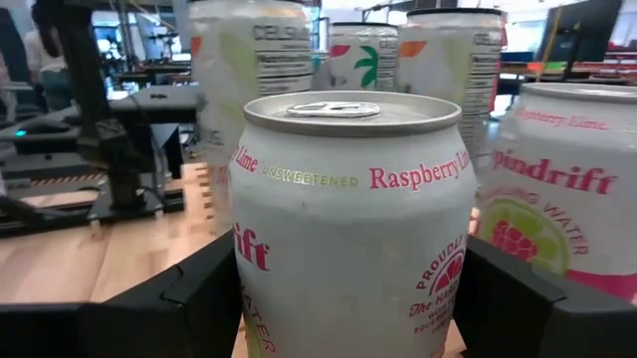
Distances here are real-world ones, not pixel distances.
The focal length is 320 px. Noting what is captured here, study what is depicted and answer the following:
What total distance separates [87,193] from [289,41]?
773mm

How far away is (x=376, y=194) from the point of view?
0.06 metres

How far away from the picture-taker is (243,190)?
70 millimetres

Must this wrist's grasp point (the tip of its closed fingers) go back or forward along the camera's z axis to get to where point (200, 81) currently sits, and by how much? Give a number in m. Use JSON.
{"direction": "forward", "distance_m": 0.034}

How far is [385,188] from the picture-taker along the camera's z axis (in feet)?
0.20

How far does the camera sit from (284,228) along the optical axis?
65mm

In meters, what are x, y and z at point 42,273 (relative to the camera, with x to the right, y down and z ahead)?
(-0.400, 0.136, 0.466)

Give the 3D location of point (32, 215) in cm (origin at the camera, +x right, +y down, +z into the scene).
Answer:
(-49.5, 5.9, 55.7)

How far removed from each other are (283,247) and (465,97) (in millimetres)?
155

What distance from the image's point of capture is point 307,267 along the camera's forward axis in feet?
0.22

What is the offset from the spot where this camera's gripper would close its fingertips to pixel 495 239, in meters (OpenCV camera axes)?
(0.069, 0.007, 0.032)

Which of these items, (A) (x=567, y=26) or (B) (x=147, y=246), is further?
(A) (x=567, y=26)

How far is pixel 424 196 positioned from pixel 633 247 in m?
0.10

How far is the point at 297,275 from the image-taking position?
0.222 ft

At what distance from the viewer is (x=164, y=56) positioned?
3547 millimetres

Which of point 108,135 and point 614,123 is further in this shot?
point 108,135

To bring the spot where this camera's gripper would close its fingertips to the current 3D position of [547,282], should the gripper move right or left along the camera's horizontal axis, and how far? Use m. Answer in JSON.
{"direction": "right", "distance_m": 0.036}

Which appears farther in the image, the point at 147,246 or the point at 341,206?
the point at 147,246

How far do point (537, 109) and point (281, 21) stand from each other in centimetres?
10.7

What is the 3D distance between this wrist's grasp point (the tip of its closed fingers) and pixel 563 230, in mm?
83

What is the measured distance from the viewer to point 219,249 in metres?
0.08

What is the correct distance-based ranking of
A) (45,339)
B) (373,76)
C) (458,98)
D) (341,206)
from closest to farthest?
(45,339) → (341,206) → (458,98) → (373,76)

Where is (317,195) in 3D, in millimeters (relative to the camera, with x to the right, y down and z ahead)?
(0, 3, 62)

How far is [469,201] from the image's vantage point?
2.80 inches

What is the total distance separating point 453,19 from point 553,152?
0.303 ft

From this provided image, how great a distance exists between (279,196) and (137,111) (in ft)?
3.48

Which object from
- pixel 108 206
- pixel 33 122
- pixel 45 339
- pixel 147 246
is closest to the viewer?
pixel 45 339
